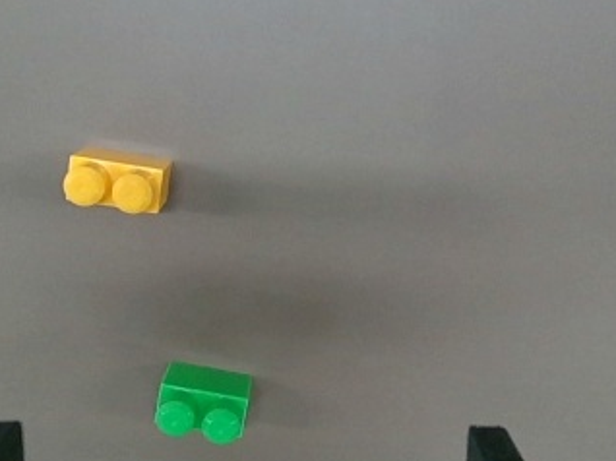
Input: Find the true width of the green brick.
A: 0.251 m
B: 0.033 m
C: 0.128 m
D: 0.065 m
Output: D
